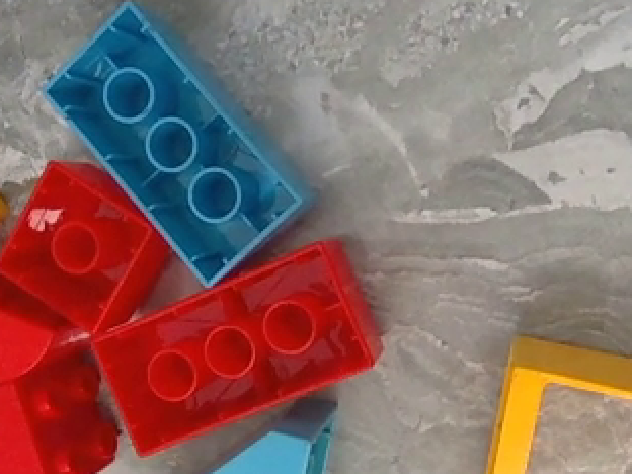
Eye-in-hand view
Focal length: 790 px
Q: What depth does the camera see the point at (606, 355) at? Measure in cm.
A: 18.8cm
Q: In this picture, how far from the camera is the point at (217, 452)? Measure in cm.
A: 21.5cm
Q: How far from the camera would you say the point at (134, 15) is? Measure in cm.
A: 19.3cm
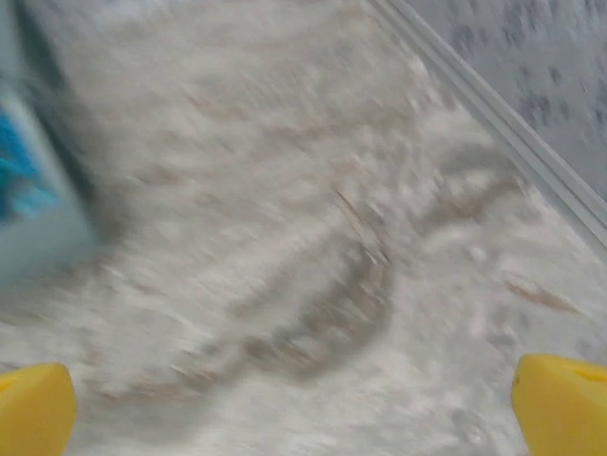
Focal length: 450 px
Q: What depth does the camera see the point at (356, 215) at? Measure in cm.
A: 33.5cm
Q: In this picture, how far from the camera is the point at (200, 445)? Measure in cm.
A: 26.1cm
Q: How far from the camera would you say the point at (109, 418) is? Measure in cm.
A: 26.9cm
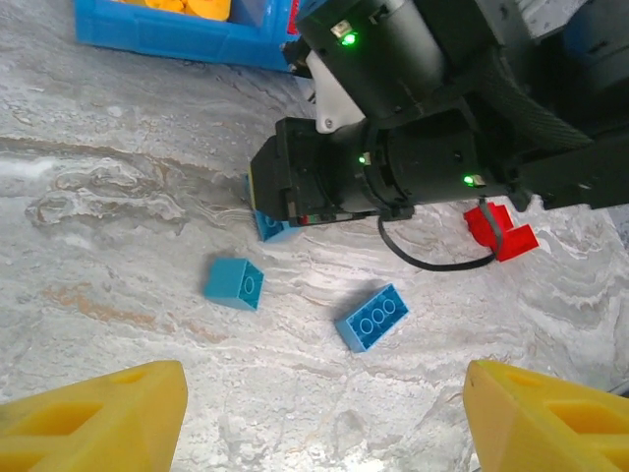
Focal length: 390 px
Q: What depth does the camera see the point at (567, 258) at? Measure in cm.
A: 55.1cm
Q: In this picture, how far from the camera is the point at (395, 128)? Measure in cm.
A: 19.8cm
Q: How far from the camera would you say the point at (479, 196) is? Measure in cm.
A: 18.6cm
